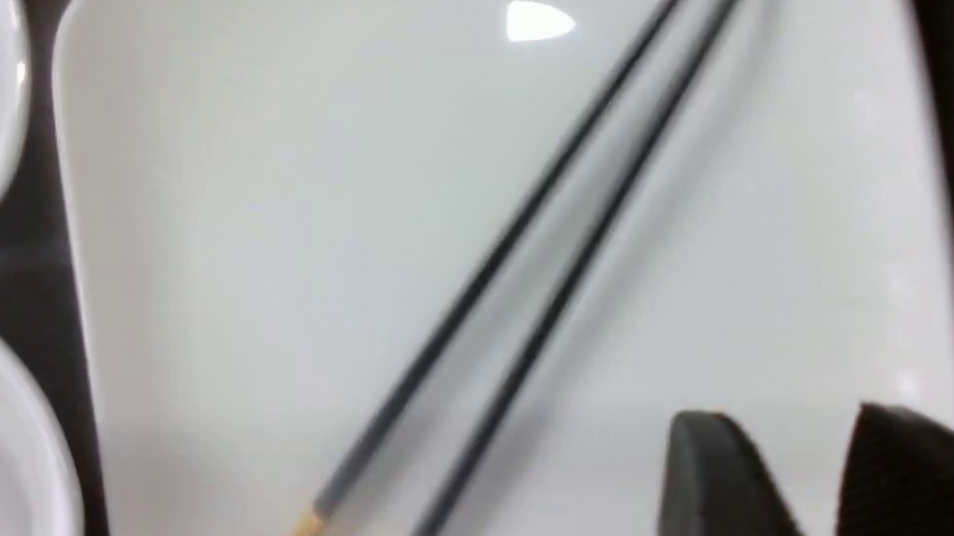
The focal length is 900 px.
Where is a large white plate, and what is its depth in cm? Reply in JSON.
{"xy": [280, 212], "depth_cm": 27.4}
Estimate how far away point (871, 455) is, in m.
0.108
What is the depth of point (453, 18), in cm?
26.1
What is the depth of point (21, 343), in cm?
29.7
